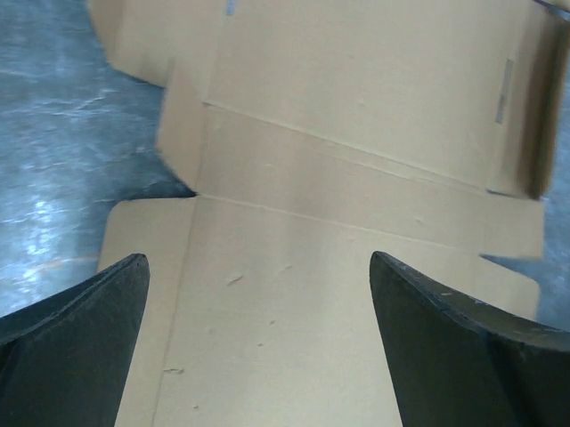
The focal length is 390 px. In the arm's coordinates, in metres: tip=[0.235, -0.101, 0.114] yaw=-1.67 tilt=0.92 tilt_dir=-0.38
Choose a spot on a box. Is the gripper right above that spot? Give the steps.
Box: at (357, 133)
Going straight down, the gripper lands at: (202, 242)
Gap right in the image: about 0.118 m
Gap up in the image: about 0.078 m
Image right, in the arm's axes = (cos(yaw), sin(yaw)) = (cos(-1.67), sin(-1.67)) = (-0.099, -0.995)
Image up, in the arm's axes = (-sin(yaw), cos(yaw)) = (0.995, -0.099)
Move = gap right * image right + gap up * image up = 0.118 * (-0.099, -0.995) + 0.078 * (0.995, -0.099) = (0.066, -0.125) m
New position = tip + move = (0.235, -0.101) + (0.066, -0.125) = (0.301, -0.226) m
Length of the move = sqrt(0.066^2 + (-0.125)^2) = 0.141 m
Lined up (within 0.02 m)? 0.141 >= 0.02, so no
